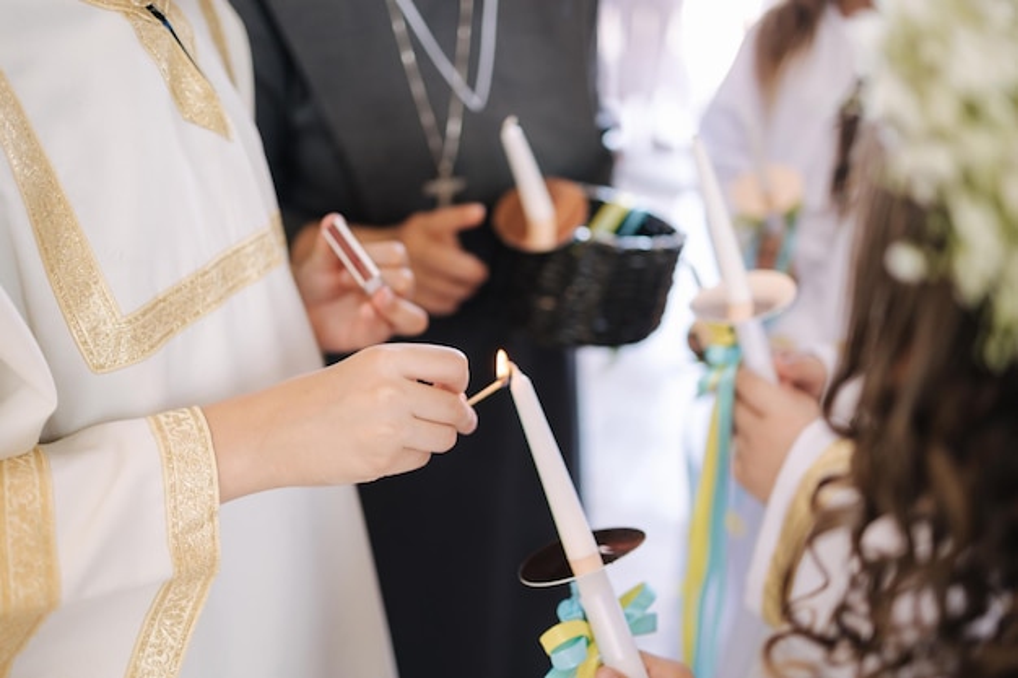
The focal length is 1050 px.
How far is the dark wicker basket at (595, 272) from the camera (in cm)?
115.8
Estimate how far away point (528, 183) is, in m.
1.210
